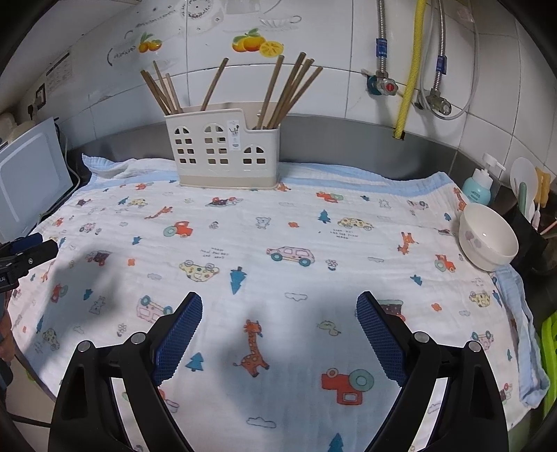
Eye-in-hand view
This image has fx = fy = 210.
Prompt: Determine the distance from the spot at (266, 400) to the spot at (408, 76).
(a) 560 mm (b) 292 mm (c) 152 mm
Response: (a)

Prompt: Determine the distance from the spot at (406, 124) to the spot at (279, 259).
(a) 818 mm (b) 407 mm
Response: (b)

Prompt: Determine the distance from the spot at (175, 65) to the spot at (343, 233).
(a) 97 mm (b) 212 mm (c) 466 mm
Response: (c)

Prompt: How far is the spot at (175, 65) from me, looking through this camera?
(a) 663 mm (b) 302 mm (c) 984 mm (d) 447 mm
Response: (b)

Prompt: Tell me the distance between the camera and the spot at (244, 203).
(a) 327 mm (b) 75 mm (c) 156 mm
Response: (a)

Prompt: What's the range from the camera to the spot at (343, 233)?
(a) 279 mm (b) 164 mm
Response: (a)

